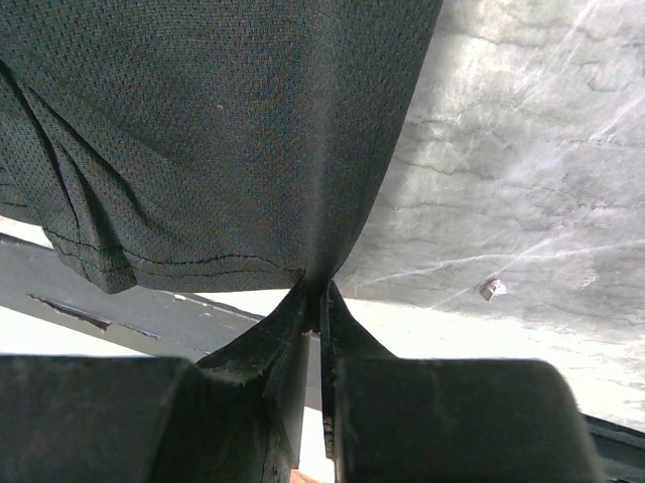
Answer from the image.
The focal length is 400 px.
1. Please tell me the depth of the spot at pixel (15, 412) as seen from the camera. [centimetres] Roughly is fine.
Close to 3 centimetres.
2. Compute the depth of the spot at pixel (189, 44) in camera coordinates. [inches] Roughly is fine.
The depth is 3 inches.
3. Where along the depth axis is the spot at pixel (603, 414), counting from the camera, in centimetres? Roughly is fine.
Approximately 17 centimetres.
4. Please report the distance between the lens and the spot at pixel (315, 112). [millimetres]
About 85 millimetres.
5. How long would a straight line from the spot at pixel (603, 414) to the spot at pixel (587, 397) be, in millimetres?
Around 17 millimetres.
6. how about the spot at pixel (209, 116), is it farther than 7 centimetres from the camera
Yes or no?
yes
